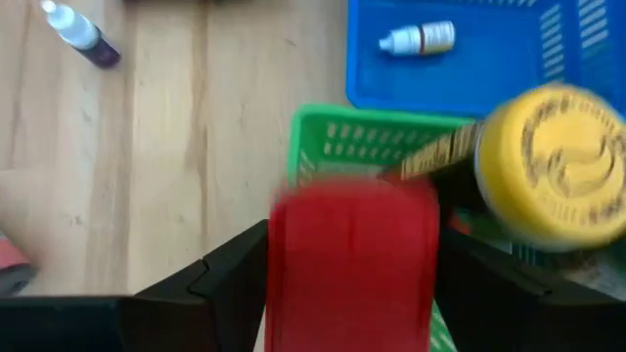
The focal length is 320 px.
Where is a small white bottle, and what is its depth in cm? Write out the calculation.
Pixel: (424, 39)
Edge pixels: (379, 45), (455, 35)
Span in the image = √((455 − 379)² + (45 − 35)²) = 77 px
Physical span ≈ 5.0 cm
Distance = focal length × physical span / span in the image = 320 × 5.0 / 77 = 20.8 cm
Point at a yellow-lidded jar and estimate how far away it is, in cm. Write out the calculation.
Pixel: (551, 156)
Edge pixels: (550, 85), (550, 248)
Span in the image = 248 − 85 = 163 px
Physical span ≈ 5.1 cm
Distance = focal length × physical span / span in the image = 320 × 5.1 / 163 = 10.0 cm
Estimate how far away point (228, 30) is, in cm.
21.4
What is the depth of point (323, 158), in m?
0.195
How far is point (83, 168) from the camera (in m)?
0.194
